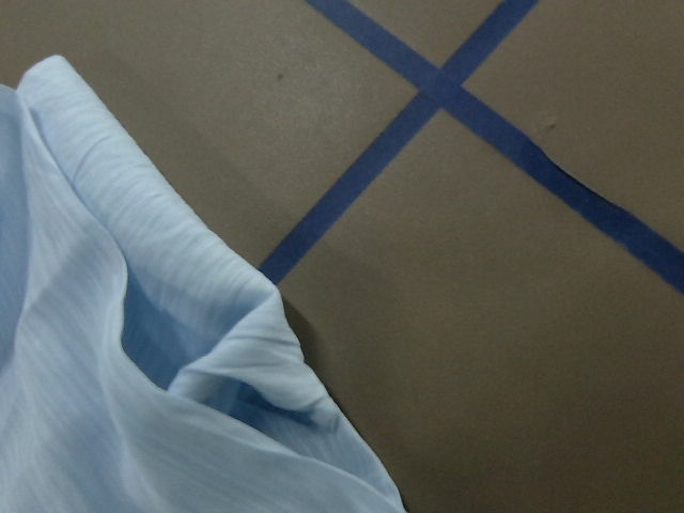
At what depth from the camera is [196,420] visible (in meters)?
0.15

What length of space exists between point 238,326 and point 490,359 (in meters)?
0.08

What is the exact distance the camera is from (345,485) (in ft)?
0.49

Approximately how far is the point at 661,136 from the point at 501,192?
51 millimetres

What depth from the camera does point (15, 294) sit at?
0.19 metres

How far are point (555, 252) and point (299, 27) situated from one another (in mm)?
128

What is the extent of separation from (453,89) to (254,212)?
0.275 feet

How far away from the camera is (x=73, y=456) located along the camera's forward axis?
163 mm

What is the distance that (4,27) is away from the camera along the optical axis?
0.23 m

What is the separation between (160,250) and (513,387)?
12.2 cm

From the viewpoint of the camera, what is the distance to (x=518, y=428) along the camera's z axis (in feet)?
0.49

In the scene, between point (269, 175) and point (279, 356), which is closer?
point (279, 356)

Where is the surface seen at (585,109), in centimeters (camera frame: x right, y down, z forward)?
(7.9, -4.7, 16.1)

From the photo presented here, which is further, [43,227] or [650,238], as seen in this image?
[43,227]

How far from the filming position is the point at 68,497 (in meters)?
0.16

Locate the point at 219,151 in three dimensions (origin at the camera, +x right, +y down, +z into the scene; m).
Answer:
(-0.048, -0.041, 0.193)

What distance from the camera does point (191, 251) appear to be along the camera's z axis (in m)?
0.16

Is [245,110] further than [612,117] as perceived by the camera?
Yes

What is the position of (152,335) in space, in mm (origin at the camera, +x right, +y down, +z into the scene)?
(-65, 27, 169)

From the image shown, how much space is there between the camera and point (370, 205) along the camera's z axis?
0.571ft

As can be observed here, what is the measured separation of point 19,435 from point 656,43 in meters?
0.26
